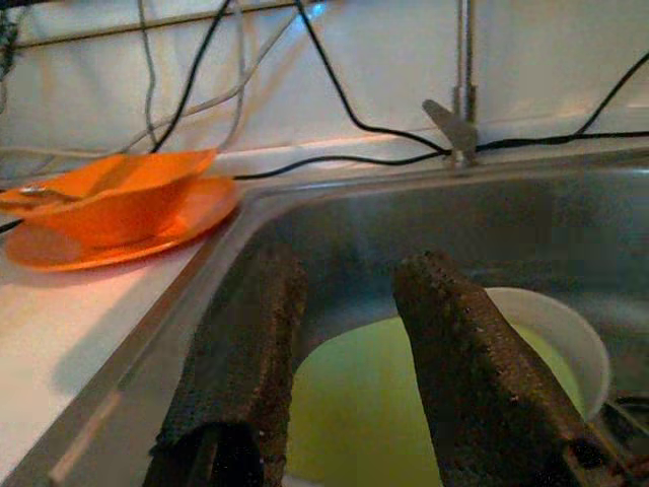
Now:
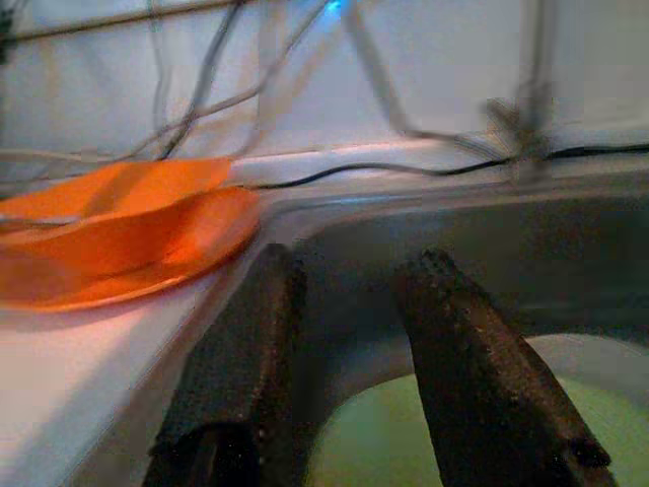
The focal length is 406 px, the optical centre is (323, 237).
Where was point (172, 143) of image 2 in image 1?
[160, 139]
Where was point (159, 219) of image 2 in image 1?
[159, 197]
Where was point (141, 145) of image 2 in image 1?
[132, 141]
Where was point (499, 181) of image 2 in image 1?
[441, 167]
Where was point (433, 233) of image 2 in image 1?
[386, 211]
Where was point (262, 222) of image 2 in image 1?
[243, 204]
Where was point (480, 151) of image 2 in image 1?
[424, 144]
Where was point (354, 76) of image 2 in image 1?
[318, 81]
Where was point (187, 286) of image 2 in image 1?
[182, 251]
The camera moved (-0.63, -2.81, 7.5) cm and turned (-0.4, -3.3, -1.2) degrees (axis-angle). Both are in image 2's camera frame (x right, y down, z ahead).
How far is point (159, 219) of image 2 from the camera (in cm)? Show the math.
Match in image 1: (159, 197)
Lens distortion: small
With the camera's turn undone = (159, 197) rotated by (0.4, 3.3, 1.2) degrees = (186, 192)
Shift in x = 186 − 159 = 27 px
Pixels from centre = 186 − 323 = -137 px
Depth = (focal length × move right − pixels from centre × move ahead) / shift = (406 × (-0.63) − (-137) × 7.5) / 27 = (-255.78 − (-1027.5)) / 27 = 771.72 / 27 = 28.6 cm
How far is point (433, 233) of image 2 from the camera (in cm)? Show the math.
Match in image 1: (386, 211)
Lens distortion: small
With the camera's turn undone = (386, 211) rotated by (0.4, 3.3, 1.2) degrees = (411, 209)
Shift in y = 209 − 233 = -24 px
Pixels from centre = 209 − 237 = -28 px
Depth = (focal length × move down − pixels from centre × move ahead) / shift = (406 × (-2.81) − (-28) × 7.5) / (-24) = (-1140.86 − (-210)) / (-24) = -930.86 / (-24) = 38.8 cm
